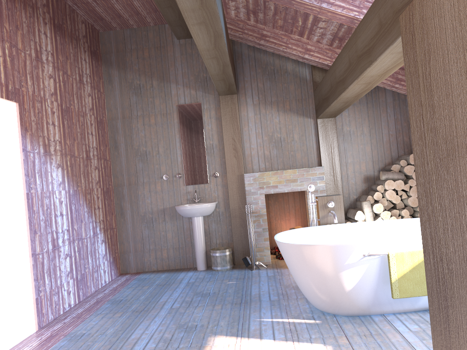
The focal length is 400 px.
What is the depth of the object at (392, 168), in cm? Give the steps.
Opposite edges: (383, 168), (399, 170)
True size ≈ 23.0 cm
Size in pixels = √((399 − 383)² + (170 − 168)²) = 16 px
Distance from the camera = focal length × true size / size in pixels = 400 × 23.0 / 16 = 575.0 cm
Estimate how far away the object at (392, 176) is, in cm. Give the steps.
Opposite edges: (379, 175), (405, 177)
True size ≈ 34.6 cm
Size in pixels = √((405 − 379)² + (177 − 175)²) = 26 px
Distance from the camera = focal length × true size / size in pixels = 400 × 34.6 / 26 = 532.3 cm
